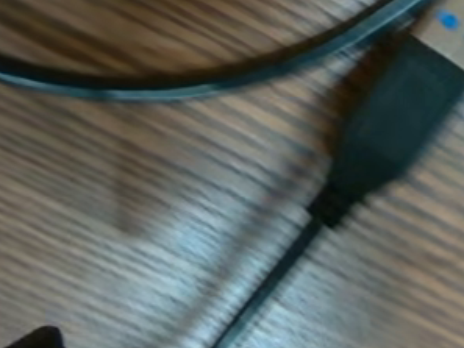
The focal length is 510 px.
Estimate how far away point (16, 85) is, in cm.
10.0
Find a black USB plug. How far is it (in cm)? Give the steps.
Pixel: (424, 83)
Edge pixels: (374, 89), (435, 133)
Apparent size = √((435 - 374)² + (133 - 89)²) = 75 px
Actual size ≈ 1.4 cm
Depth = focal length × actual size / apparent size = 510 × 1.4 / 75 = 9.5 cm
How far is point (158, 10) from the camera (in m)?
0.095
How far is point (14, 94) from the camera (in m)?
0.103
